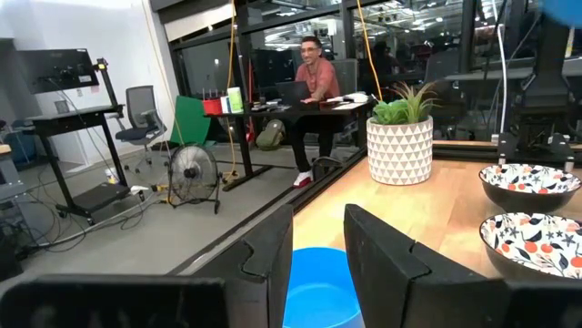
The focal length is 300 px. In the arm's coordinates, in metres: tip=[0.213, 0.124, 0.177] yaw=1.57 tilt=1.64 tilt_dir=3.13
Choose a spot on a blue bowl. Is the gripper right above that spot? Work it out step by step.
Blue bowl: at (322, 306)
Where the gripper would land: below the image
Error right in the image ≈ 0.003 m
Error up in the image ≈ 0.173 m
Image right, in the arm's axes = (cos(yaw), sin(yaw)) = (cos(1.57), sin(1.57)) = (0.001, 1.000)
Image up, in the arm's axes = (-sin(yaw), cos(yaw)) = (-1.000, 0.001)
Move = error right × image right + error up × image up = 0.003 × (0.001, 1.000) + 0.173 × (-1.000, 0.001) = (-0.173, 0.003) m
New position = tip + move = (0.213, 0.124) + (-0.173, 0.003) = (0.040, 0.127) m
Distance to move = √((-0.173)² + 0.003²) = 0.173 m
Lined up (within 0.02 m)? 0.173 ≥ 0.02, so no
